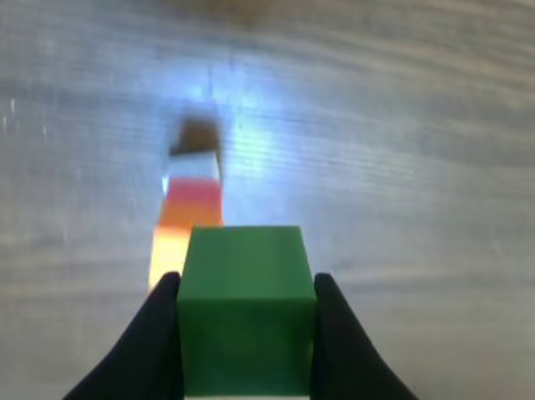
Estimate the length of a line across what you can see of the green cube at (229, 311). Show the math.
Physical size ~ 2.6 cm
Endpoints: (178, 311), (315, 311)
Apparent size = 315 - 178 = 137 px
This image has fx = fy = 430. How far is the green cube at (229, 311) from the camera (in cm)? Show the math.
Distance = focal length * physical size / apparent size = 430 * 2.6 / 137 = 8.2 cm
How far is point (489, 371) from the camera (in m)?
0.307
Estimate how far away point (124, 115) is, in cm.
22.2
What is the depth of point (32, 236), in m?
0.249
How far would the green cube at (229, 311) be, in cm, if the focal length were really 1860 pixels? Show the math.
Distance = focal length * physical size / apparent size = 1860 * 2.6 / 137 = 35.3 cm
